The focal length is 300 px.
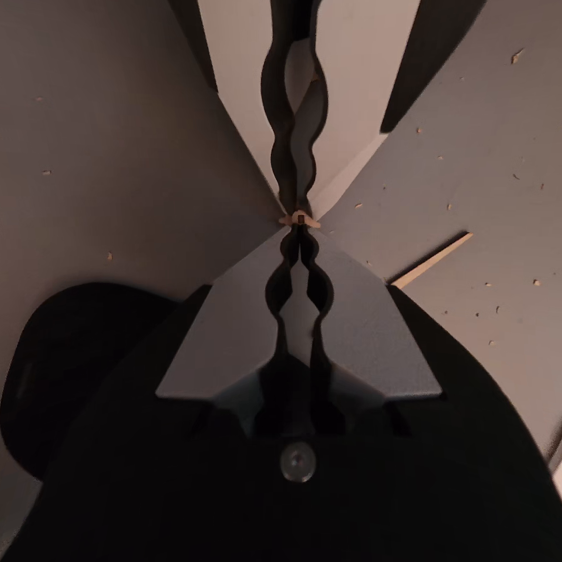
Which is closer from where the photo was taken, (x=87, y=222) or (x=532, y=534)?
(x=532, y=534)

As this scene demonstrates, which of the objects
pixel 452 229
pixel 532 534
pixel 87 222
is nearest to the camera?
pixel 532 534

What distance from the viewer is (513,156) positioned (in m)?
0.14

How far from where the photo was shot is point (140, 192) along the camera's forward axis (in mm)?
168

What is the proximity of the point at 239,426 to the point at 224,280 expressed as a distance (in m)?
0.05

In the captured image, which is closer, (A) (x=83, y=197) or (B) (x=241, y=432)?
(B) (x=241, y=432)

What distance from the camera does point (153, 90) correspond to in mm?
155

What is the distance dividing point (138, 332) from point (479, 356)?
0.19 m

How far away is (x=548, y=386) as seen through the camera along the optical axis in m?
0.17

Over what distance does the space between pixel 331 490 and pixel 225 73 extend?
11.6 cm

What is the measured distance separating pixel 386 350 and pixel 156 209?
0.482ft

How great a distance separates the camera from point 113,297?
17.1cm

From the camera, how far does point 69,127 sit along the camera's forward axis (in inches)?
6.45

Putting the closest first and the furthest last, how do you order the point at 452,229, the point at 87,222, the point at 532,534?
the point at 532,534, the point at 452,229, the point at 87,222

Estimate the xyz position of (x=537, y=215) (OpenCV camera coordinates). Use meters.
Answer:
(0.139, -0.036, 0.148)

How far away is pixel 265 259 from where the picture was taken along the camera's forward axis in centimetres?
10.9

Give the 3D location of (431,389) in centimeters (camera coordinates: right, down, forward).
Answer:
(3.3, 2.3, 6.5)

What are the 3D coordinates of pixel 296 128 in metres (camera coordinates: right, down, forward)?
(0.009, -0.082, 0.152)

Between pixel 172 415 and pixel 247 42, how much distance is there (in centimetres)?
10.2

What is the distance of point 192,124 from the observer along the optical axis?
0.16m

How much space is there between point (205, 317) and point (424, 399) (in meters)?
0.06

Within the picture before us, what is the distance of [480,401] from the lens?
63mm

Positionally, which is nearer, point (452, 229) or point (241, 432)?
point (241, 432)
